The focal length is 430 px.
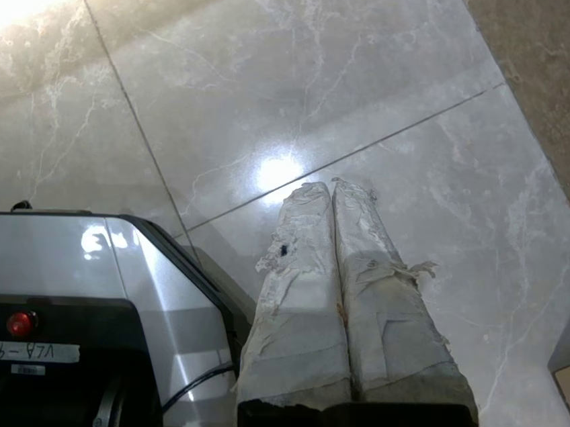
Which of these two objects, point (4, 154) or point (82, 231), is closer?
point (82, 231)

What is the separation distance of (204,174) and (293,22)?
0.959 feet

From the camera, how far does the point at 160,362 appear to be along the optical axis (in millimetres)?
461

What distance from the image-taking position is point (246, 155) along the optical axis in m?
0.719

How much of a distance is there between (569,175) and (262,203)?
1.556 feet

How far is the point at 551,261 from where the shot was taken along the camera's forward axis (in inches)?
26.58

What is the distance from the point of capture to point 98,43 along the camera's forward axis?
0.755 metres

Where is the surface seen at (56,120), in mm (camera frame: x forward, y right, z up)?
(755, -392, 160)

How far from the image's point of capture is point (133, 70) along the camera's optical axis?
0.746m

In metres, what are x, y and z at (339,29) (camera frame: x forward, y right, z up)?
(0.719, 0.091, 0.303)

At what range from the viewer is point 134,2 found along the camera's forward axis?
753 millimetres

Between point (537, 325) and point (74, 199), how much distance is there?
30.82 inches

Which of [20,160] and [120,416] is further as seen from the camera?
[20,160]

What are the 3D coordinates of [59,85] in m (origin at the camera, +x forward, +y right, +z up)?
(0.758, -0.388, 0.221)

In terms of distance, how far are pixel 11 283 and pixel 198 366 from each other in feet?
0.738

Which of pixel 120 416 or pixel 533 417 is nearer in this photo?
pixel 120 416

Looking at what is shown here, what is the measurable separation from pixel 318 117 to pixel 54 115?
1.486 ft

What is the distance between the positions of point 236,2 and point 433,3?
327 millimetres

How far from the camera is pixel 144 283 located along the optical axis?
1.551 ft

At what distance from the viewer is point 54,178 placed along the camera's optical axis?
75.0cm

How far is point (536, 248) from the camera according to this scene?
67.7cm
